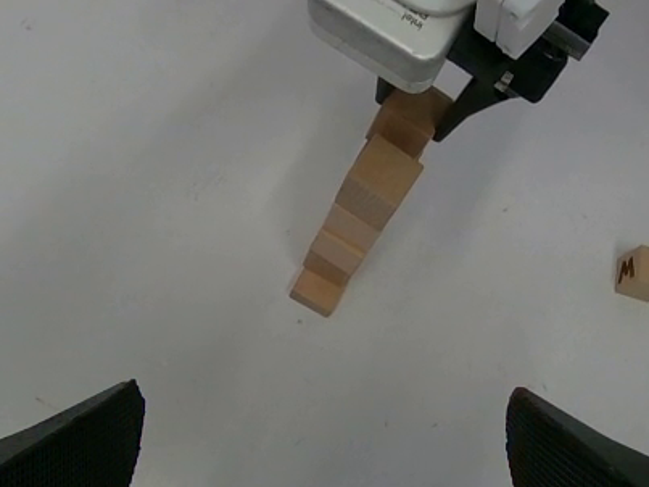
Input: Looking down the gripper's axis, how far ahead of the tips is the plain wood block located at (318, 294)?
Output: 0.196 m
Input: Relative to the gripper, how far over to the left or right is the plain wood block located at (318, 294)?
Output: left 0.015 m
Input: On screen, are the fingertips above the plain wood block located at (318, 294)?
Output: no
